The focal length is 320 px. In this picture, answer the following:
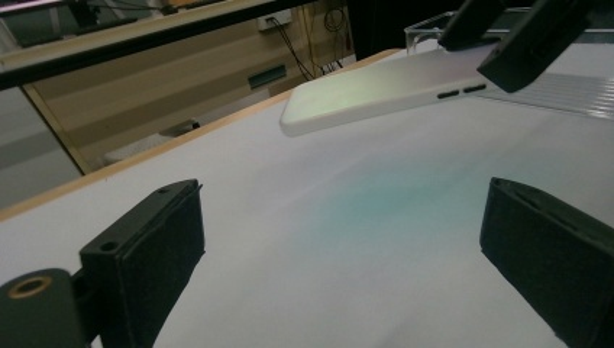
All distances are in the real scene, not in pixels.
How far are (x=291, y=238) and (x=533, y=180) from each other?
0.18m

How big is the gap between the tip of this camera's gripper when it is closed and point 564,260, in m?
0.07

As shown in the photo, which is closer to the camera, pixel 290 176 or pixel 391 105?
pixel 391 105

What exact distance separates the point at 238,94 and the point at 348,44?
0.70 meters

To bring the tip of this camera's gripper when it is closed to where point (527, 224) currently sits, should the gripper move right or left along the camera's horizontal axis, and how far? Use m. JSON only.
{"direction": "right", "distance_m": 0.044}

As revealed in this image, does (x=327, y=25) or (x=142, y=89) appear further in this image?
(x=327, y=25)

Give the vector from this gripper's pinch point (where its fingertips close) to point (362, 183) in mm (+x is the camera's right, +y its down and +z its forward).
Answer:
(36, 1, 152)

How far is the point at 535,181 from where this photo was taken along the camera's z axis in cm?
22.4

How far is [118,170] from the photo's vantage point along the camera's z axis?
44.0 cm

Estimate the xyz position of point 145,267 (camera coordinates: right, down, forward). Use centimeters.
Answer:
(-3.4, 2.0, 6.5)

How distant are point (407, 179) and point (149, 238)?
0.22 metres

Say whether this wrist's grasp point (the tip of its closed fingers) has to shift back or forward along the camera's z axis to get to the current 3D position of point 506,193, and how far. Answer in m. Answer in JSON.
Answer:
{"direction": "back", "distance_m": 0.031}

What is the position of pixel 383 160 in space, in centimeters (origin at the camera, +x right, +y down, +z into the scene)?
(6.9, -1.3, 28.9)

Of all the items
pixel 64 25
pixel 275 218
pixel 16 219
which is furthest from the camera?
pixel 64 25

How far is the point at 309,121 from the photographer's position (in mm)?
186

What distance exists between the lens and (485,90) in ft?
0.53

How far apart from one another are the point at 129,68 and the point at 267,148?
1.17 meters

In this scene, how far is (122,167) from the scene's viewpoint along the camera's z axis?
0.44 m

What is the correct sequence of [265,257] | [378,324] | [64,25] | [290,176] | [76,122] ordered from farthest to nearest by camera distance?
[64,25] → [76,122] → [290,176] → [265,257] → [378,324]

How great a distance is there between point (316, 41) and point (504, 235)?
5.691 ft

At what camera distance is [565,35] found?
0.447 feet

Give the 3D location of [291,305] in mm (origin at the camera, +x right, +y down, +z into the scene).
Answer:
(-9, 75, 180)

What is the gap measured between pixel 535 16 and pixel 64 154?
1484 mm

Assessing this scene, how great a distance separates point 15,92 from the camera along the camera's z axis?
1062 millimetres

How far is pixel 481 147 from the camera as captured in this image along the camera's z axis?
0.901 ft

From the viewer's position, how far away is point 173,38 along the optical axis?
1.00m
